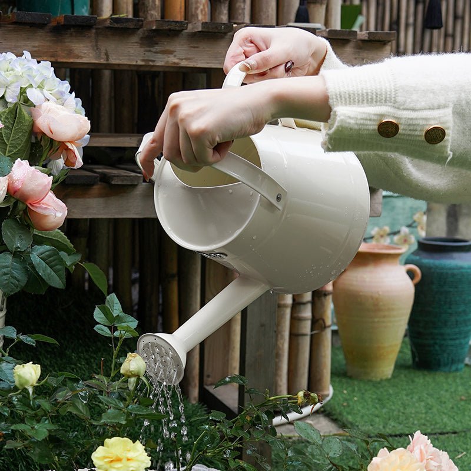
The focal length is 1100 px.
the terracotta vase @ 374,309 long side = 13.1in
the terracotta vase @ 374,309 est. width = 7.3in
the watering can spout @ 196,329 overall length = 6.0in
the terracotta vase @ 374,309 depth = 104.7in
